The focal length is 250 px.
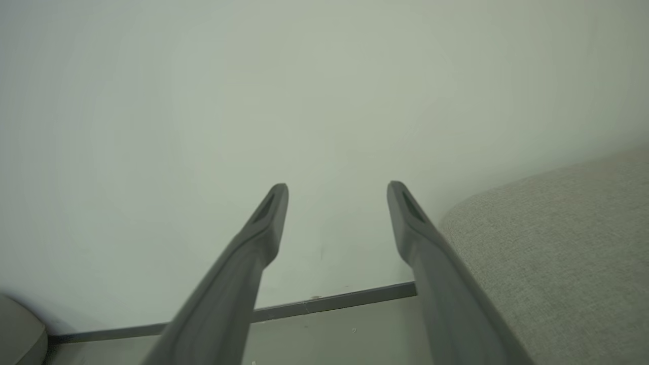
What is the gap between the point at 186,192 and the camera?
49.4 cm

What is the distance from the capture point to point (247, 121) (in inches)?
16.26

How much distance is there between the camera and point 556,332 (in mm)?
165

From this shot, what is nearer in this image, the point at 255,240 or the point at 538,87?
the point at 255,240

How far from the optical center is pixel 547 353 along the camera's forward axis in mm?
161

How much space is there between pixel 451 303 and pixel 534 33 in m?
0.417

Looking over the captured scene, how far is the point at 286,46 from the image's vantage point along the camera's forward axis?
0.352 meters

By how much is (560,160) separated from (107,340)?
4.284ft

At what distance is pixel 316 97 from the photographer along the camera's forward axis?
38.4 cm

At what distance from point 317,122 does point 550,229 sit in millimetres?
314

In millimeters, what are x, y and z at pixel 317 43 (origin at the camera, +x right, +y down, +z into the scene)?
(-9, -190, 347)

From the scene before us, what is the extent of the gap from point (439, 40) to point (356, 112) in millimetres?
144

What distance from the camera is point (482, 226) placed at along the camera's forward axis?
0.888 ft

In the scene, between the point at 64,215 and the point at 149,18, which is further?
the point at 64,215

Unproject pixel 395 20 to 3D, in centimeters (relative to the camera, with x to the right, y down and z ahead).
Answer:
(9.2, -20.9, 32.5)

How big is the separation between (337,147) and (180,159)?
0.939ft

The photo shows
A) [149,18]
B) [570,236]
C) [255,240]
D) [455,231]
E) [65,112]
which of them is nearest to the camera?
[255,240]

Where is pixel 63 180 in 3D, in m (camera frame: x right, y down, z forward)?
(-0.544, -0.001, 0.505)

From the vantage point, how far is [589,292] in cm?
17.0

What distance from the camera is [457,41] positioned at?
33.1 cm

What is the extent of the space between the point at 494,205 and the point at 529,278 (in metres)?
0.106

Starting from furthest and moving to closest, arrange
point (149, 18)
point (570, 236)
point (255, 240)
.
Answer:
point (149, 18)
point (570, 236)
point (255, 240)

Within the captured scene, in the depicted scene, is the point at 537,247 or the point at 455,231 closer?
the point at 537,247
